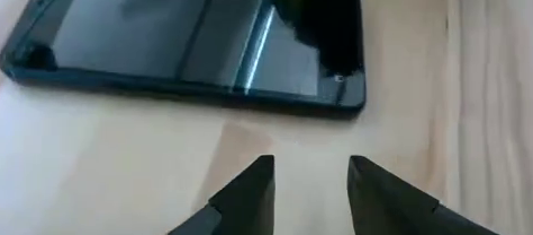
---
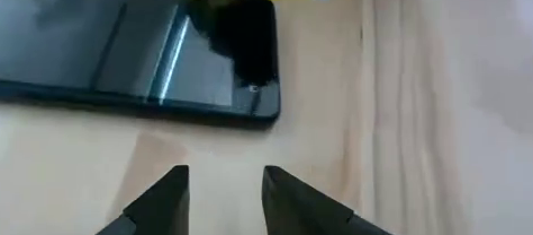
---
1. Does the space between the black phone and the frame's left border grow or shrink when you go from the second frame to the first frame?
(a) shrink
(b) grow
(b) grow
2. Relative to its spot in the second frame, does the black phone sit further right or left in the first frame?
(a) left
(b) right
(b) right
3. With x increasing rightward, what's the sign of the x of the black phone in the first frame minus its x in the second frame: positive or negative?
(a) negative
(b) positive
(b) positive
